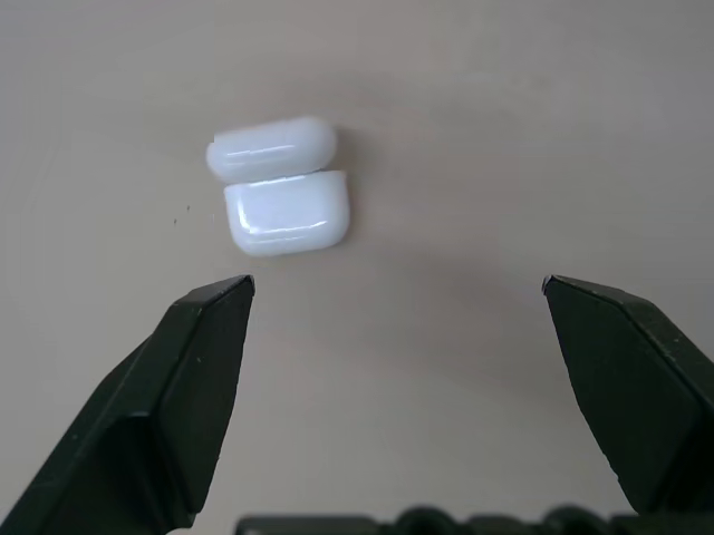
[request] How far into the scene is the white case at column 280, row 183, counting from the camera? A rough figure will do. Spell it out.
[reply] Seventeen centimetres
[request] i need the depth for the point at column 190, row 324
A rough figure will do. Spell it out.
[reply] Seven centimetres
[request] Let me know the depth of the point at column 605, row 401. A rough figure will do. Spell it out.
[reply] Eight centimetres
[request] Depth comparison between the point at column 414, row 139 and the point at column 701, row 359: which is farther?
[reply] The point at column 414, row 139
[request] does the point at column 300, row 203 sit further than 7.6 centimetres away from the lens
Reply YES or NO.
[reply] YES
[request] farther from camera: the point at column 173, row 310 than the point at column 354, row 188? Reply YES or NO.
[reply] NO
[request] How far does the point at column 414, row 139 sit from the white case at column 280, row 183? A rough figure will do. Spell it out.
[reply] Six centimetres
